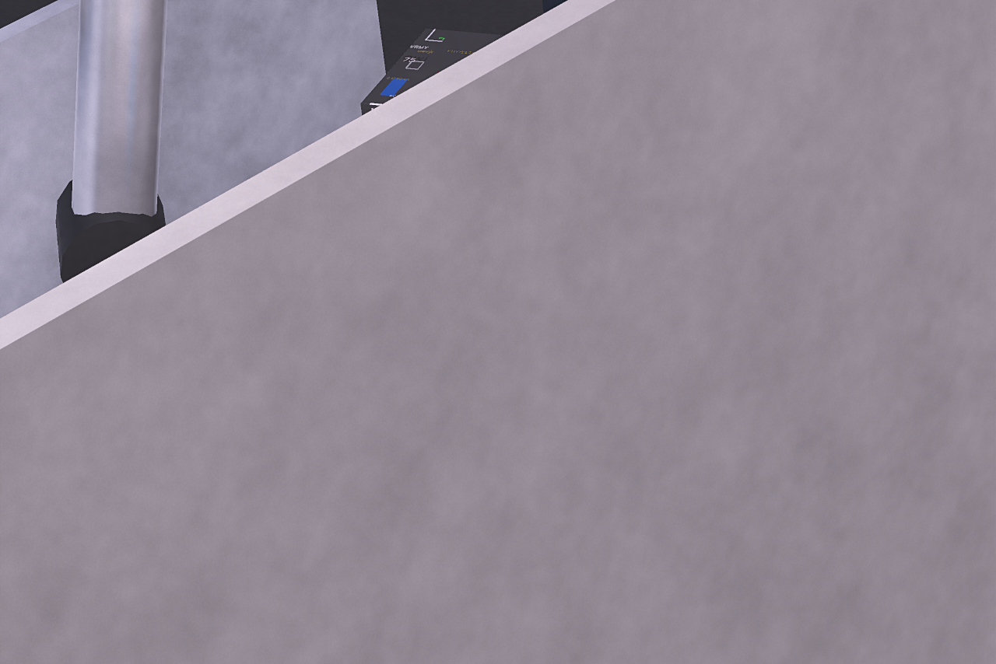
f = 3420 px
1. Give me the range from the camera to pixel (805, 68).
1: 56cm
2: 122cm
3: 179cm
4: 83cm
3: 179cm
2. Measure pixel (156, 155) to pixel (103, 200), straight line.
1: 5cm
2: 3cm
1: 5cm
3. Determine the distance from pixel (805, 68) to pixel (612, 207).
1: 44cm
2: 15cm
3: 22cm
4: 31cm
2: 15cm
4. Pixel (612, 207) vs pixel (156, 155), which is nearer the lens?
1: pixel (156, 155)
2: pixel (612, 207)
2: pixel (612, 207)
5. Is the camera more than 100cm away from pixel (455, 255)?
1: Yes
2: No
1: Yes
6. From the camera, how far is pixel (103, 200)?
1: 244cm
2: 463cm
1: 244cm
